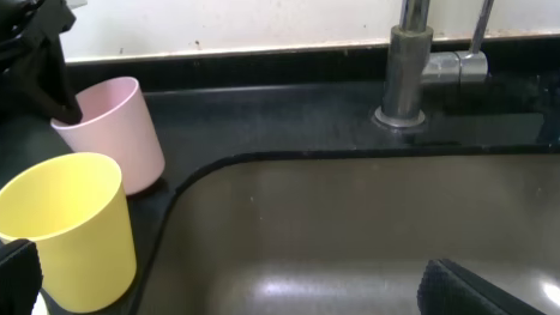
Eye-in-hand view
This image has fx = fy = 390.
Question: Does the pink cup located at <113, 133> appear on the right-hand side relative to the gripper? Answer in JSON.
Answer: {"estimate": false}

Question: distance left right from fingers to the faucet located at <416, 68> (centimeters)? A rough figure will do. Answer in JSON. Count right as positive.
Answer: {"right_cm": 15}

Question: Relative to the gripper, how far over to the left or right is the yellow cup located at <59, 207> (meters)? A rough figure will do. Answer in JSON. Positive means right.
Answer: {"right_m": -0.12}

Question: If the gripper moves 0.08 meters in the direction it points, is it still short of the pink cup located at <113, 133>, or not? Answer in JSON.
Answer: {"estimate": true}

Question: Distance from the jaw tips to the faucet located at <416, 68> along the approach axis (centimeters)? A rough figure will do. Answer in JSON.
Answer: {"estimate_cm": 27}

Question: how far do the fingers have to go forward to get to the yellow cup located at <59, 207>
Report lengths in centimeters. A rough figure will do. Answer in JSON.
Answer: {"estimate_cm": 12}

